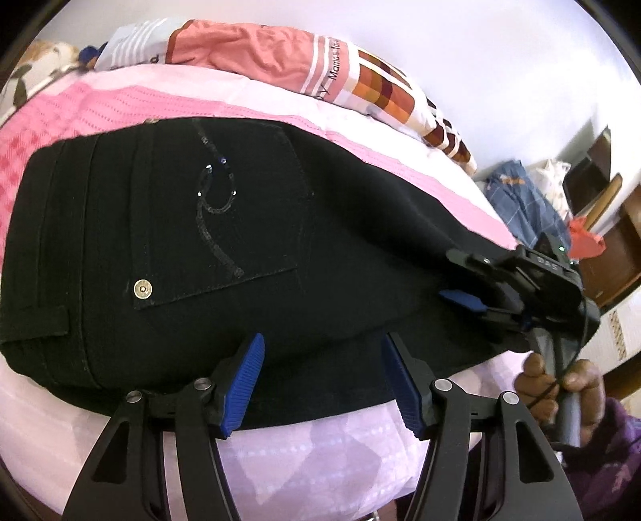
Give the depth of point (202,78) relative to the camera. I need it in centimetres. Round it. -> It's 28 centimetres away.
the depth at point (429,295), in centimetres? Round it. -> It's 22 centimetres away.
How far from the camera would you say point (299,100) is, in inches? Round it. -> Somewhere near 14 inches.
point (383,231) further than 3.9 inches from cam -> yes
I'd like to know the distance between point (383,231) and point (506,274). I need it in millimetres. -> Estimated: 122 millimetres.
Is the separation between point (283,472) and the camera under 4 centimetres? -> no
